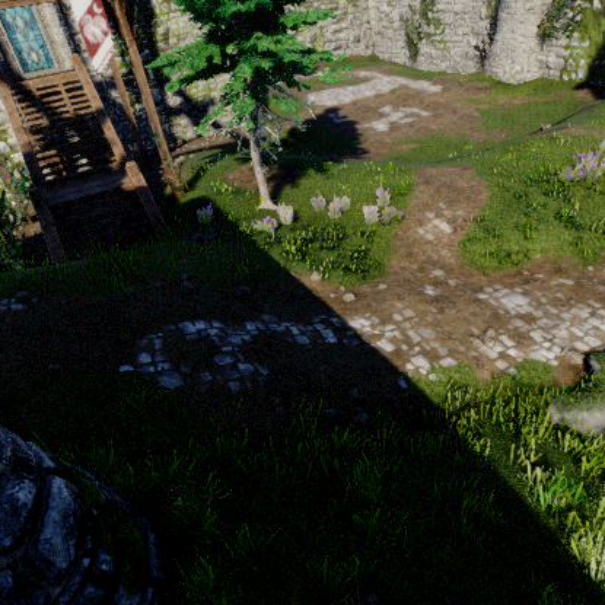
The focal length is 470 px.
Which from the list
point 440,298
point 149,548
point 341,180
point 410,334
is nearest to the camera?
point 149,548

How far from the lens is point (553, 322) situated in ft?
34.8

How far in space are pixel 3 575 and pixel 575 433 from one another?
8275 mm

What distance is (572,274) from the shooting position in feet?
40.4

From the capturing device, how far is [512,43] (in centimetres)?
2767

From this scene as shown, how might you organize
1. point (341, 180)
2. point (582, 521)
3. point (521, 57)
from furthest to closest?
point (521, 57), point (341, 180), point (582, 521)

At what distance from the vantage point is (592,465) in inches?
288

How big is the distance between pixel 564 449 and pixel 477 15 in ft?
102

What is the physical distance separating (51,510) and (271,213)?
13500 mm

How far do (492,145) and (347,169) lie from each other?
7248 mm

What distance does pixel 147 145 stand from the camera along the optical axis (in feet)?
85.0

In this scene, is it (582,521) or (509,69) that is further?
(509,69)

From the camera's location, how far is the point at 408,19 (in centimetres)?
3577

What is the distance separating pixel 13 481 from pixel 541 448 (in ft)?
24.7

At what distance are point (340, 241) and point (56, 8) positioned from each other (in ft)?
56.7

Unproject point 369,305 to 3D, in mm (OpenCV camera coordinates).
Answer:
(1661, 122, 11502)

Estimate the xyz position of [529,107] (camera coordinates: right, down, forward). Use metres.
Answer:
(11.81, -9.97, 25.22)

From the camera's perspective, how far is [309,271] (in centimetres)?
1267

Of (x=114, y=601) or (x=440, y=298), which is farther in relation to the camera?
(x=440, y=298)

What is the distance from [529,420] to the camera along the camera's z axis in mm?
8033

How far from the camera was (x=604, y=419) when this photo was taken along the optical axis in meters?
7.96

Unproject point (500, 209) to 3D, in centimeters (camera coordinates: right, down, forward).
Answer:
(606, -277, 1453)

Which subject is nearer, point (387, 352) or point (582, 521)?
point (582, 521)
